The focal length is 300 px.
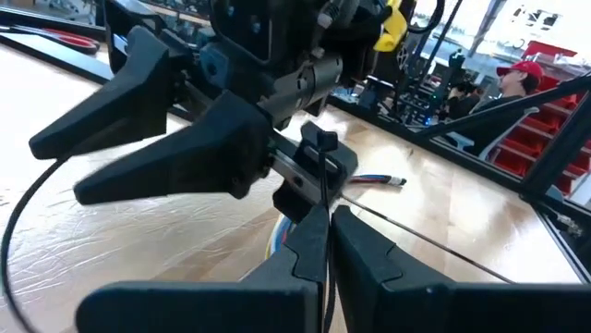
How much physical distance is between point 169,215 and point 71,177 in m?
0.07

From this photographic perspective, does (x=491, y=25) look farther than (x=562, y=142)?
Yes

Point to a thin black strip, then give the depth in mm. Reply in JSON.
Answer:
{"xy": [324, 190], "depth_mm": 140}

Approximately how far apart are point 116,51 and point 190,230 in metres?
0.13

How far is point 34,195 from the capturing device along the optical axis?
0.16 meters

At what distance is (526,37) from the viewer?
8.913ft

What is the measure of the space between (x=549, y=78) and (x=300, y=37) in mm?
2733

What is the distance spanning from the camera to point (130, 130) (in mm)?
159

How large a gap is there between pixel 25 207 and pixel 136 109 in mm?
74

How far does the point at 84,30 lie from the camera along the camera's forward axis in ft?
1.52

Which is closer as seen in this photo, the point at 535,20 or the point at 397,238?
the point at 397,238

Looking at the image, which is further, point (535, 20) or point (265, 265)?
point (535, 20)

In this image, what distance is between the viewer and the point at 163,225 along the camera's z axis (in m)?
0.17

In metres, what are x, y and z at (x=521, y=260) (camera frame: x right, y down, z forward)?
(0.232, 0.094, 0.306)

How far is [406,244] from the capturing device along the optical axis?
25.3 cm

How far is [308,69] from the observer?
0.18m

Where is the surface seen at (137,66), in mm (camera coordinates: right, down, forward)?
(-83, -53, 153)

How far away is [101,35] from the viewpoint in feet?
1.60
